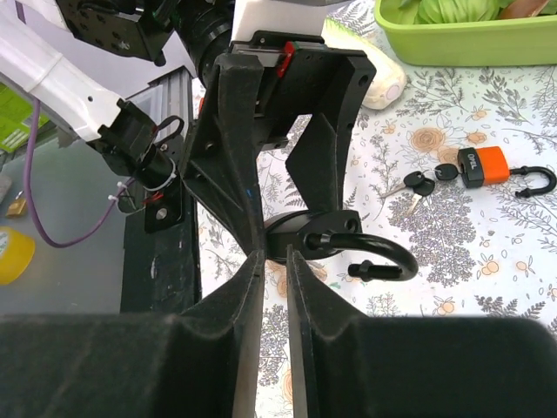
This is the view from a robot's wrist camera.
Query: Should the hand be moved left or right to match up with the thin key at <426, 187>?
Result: Right, that's it.
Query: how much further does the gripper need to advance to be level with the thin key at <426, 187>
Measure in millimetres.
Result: Still 196 millimeters.
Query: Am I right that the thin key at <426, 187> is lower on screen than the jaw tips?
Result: No.
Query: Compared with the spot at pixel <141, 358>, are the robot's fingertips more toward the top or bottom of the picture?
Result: The robot's fingertips are closer to the top edge than the spot at pixel <141, 358>.
